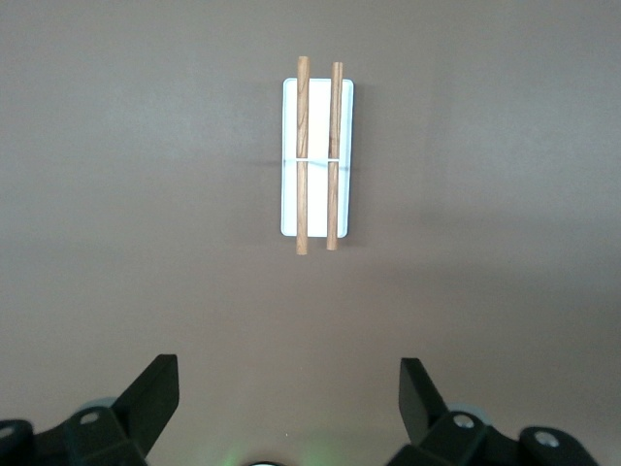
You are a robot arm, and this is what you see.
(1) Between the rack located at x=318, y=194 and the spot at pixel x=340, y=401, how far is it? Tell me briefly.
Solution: roughly 14.8 inches
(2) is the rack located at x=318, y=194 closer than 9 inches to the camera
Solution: Nope.
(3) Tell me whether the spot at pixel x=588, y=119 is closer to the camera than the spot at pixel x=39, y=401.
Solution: Yep.
